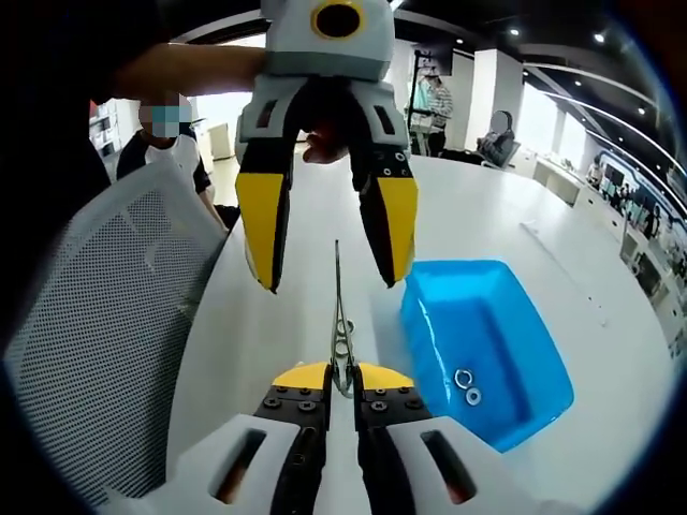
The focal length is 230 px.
- Depth estimate for the surface at (189, 253), please.
- The surface at (189, 253) sits about 240mm away.
- Does the surface at (324, 289) fall at a range of less than 100mm from the camera? Return a boolean.
- false
- The surface at (218, 141) from the surface at (240, 150), distance?
- Roughly 4219mm.
- Which lies at the greater depth: the surface at (218, 141) or the surface at (195, 141)?
- The surface at (218, 141), it's more distant.
- I'm wondering how far the surface at (189, 253) is from the surface at (436, 150).
- 2541mm
- Along the viewing direction, how far away is the surface at (436, 150)?
- 2130mm from the camera.
